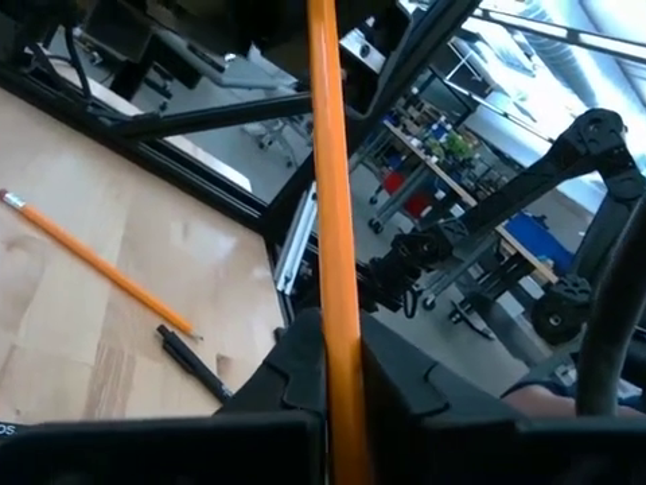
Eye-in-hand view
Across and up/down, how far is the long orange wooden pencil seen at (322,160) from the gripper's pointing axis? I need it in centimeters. Left: 0.3 cm, up: 3.9 cm.
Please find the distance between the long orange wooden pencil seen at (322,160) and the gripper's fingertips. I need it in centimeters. 4.0 cm.
